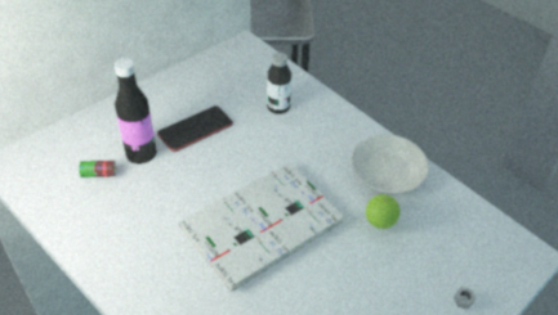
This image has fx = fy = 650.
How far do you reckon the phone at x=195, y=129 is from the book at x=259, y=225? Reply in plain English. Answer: In the real scene, the phone at x=195, y=129 and the book at x=259, y=225 are separated by 0.3 metres, point to point.
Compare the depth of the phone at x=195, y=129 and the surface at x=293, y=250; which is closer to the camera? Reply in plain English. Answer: Comparing the phone at x=195, y=129 and the surface at x=293, y=250, the smaller distance from the camera belongs to the surface at x=293, y=250.
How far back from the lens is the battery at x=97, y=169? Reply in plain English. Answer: From the look of it, the battery at x=97, y=169 is 1.3 metres from the camera.
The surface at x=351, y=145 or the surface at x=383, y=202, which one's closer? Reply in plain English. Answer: Comparing the surface at x=383, y=202 with the surface at x=351, y=145, the nearer to the camera is the surface at x=383, y=202.
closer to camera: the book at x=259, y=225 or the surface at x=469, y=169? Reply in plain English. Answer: Comparing the book at x=259, y=225 with the surface at x=469, y=169, the nearer to the camera is the book at x=259, y=225.
